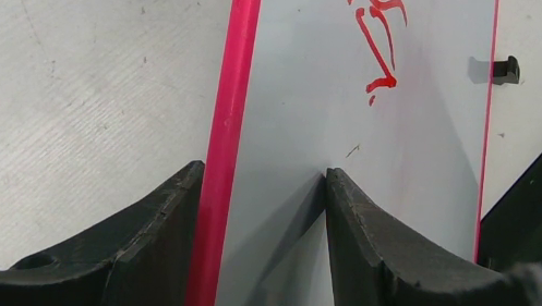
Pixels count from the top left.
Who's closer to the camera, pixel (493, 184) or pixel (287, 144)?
pixel (287, 144)
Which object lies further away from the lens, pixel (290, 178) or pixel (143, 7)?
pixel (143, 7)
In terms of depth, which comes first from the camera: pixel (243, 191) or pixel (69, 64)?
pixel (243, 191)
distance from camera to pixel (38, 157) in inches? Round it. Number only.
12
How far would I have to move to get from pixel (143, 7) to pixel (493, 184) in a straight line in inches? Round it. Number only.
12
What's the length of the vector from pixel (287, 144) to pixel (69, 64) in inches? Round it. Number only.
8
